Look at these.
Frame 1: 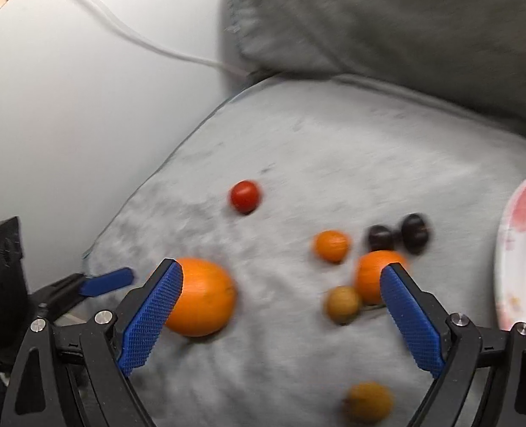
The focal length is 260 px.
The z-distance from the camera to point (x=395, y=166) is 8.5 in.
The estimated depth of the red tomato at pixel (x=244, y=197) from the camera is 9.9 in.
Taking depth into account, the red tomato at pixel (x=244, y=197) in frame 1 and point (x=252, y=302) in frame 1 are 3.9 in apart.
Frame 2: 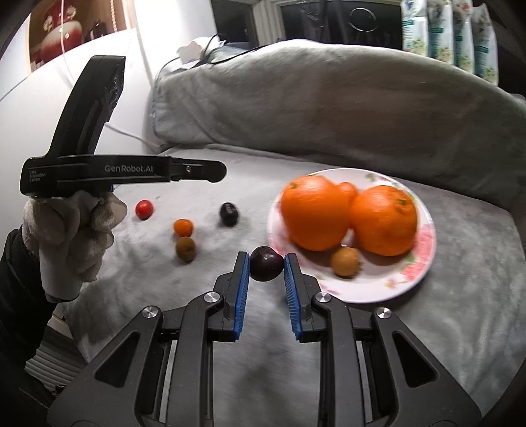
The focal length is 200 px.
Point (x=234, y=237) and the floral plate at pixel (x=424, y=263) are 8.2 in apart.
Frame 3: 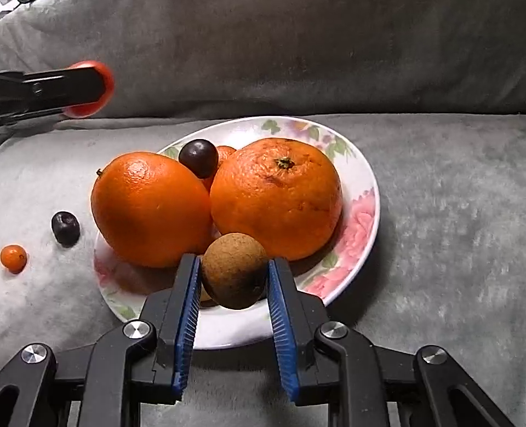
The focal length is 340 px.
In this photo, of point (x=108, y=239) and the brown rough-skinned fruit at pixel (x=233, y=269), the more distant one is point (x=108, y=239).
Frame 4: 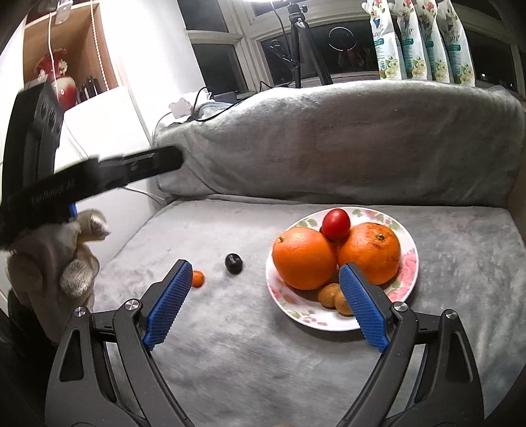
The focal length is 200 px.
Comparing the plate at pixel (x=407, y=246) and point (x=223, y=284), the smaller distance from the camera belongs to the plate at pixel (x=407, y=246).
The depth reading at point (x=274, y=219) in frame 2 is 8.3 in.
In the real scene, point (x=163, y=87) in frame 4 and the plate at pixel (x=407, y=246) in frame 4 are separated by 28.4 in, point to point.
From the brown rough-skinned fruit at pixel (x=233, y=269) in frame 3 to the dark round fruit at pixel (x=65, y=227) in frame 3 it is 7.9 in.
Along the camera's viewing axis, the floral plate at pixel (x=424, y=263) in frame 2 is 5.3 in out.
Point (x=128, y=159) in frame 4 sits 4.1 in from the camera.
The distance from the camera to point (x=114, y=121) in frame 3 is 15.2 in.
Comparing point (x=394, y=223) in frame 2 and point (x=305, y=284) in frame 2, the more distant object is point (x=394, y=223) in frame 2.
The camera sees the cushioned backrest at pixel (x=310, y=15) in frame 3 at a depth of 9.2 in.
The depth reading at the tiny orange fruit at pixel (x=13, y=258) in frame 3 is 9.3 in.
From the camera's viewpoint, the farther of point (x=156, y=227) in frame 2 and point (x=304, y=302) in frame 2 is point (x=156, y=227) in frame 2.
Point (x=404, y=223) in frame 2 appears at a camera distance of 5.7 in.
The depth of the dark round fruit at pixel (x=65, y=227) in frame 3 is 9.6 in.
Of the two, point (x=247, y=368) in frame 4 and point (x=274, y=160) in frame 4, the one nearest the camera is point (x=247, y=368) in frame 4.
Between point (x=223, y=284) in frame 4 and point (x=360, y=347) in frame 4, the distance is 7.7 in.
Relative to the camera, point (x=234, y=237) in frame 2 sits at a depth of 9.4 in.
